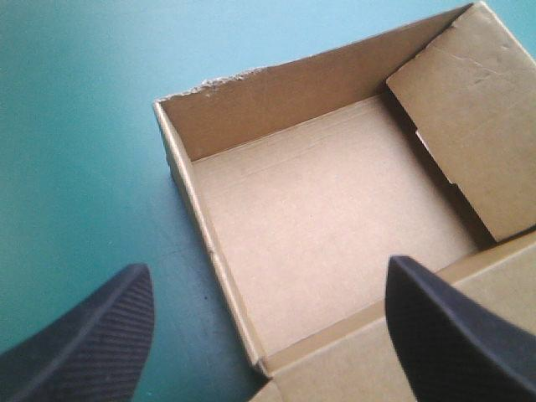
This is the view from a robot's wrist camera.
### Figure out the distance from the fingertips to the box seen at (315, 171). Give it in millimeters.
278

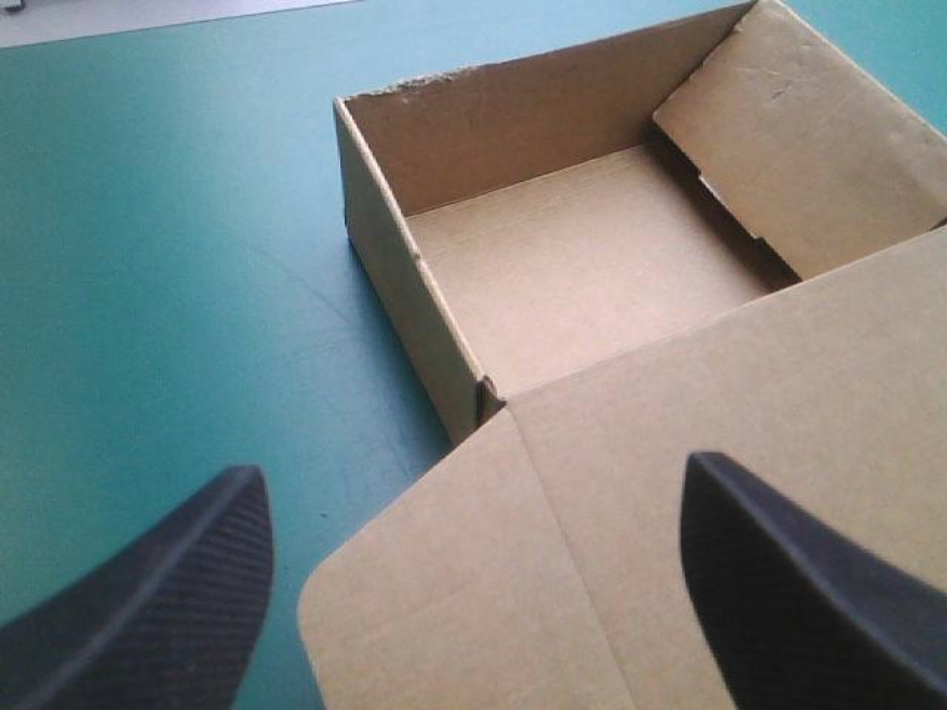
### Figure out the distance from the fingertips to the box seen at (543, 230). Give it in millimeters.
357

